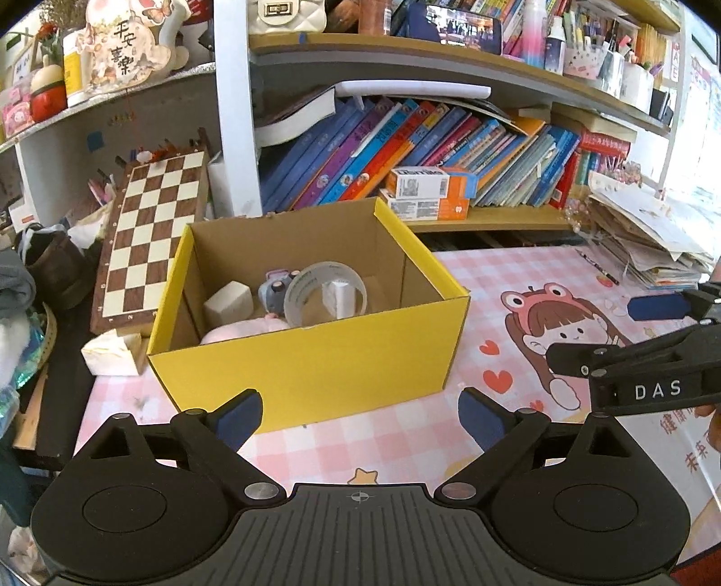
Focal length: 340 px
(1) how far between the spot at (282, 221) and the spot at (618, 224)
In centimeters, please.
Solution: 63.5
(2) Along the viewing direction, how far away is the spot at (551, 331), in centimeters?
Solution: 39.0
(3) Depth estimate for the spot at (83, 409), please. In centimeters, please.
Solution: 26.7
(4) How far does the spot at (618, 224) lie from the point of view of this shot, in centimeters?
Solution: 51.9
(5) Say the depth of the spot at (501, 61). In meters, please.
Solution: 0.363
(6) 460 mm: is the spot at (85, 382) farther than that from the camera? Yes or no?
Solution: No
